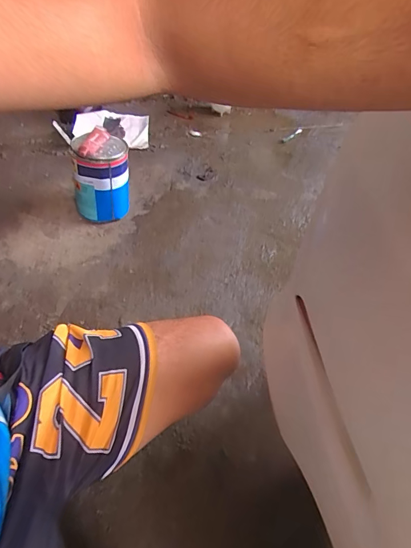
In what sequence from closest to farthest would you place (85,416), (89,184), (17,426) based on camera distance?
(17,426), (85,416), (89,184)

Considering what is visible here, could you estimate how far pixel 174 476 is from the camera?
0.697 meters

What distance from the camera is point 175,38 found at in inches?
7.75

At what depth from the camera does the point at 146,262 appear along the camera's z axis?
41.65 inches

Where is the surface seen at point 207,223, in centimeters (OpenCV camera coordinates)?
(0.6, -16.3, 122.7)

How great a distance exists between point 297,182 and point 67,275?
2.890ft

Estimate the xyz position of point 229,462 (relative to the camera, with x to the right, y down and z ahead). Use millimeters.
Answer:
(45, 354, 715)

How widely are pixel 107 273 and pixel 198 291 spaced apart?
0.251 meters

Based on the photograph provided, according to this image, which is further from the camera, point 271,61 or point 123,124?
point 123,124

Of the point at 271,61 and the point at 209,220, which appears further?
the point at 209,220

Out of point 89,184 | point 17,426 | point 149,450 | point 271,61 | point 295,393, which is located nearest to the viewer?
point 271,61

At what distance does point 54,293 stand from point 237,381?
51.0 cm

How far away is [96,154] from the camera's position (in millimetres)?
1012

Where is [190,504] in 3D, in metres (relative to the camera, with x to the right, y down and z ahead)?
(-0.026, 0.404, 0.667)

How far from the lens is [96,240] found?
1.110 meters

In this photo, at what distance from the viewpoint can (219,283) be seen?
104.6 centimetres

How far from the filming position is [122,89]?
0.733 feet

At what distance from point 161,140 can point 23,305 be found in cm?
91.8

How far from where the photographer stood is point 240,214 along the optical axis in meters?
1.287

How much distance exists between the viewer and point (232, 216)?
50.21 inches

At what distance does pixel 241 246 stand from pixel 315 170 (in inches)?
18.64

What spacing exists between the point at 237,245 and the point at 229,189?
275 mm

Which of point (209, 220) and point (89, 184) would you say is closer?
point (89, 184)
